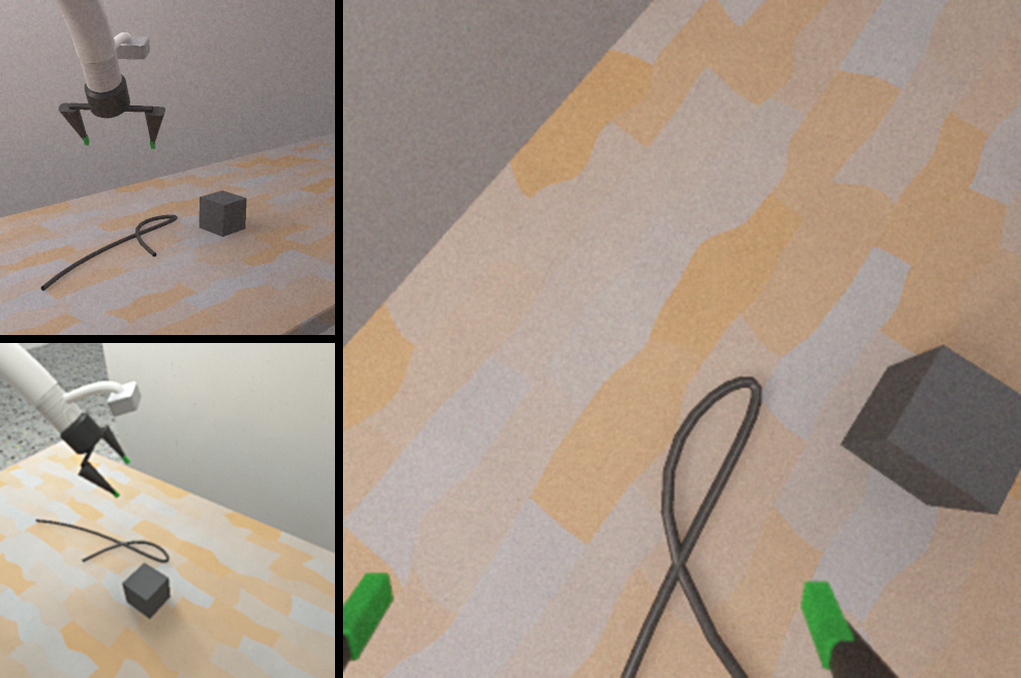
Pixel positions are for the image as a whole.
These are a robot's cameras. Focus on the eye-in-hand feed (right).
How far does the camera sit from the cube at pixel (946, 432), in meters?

Depth: 0.225 m.

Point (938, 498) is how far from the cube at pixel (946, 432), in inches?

Looks like 1.6 in.

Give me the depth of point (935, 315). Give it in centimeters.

Close to 29.6 cm.

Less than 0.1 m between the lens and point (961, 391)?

No.

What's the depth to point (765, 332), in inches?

About 11.2 in.

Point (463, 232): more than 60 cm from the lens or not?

No.

